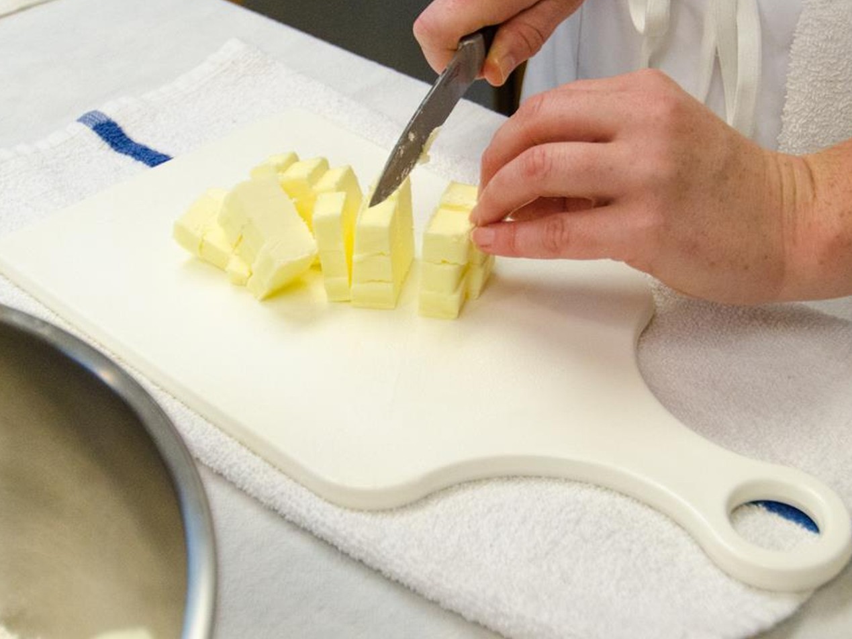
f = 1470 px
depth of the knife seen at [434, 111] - 24in
